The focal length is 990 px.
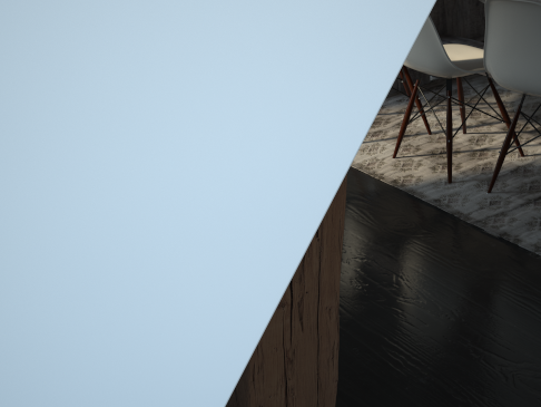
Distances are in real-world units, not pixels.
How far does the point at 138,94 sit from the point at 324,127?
0.13 m

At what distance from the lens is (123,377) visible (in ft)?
2.12

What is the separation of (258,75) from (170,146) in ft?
0.24

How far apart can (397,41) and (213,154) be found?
6.1 inches

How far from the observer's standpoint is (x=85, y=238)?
605 mm

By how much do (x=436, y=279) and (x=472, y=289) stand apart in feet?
0.45

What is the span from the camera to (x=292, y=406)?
57.2 inches

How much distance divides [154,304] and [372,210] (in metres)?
3.18

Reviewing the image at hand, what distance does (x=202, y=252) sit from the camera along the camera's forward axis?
648 mm

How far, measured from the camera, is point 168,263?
0.64m

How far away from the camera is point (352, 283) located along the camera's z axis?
328 centimetres

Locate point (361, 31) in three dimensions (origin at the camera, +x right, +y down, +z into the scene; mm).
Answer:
(61, -114, 658)

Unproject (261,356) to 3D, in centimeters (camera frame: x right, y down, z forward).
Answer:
(-1, 22, 140)

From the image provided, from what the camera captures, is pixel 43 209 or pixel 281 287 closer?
pixel 43 209

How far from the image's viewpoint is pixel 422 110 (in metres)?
4.39

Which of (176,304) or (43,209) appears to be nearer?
(43,209)

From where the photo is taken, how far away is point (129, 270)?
63cm

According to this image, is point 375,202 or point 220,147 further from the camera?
point 375,202

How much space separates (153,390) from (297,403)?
82cm

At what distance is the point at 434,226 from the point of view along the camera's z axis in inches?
141

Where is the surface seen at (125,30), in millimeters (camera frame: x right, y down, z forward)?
(-82, -98, 579)

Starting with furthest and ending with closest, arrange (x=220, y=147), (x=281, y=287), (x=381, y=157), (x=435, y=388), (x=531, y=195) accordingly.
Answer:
(x=381, y=157), (x=531, y=195), (x=435, y=388), (x=281, y=287), (x=220, y=147)

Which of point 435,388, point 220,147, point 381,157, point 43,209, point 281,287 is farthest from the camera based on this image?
point 381,157
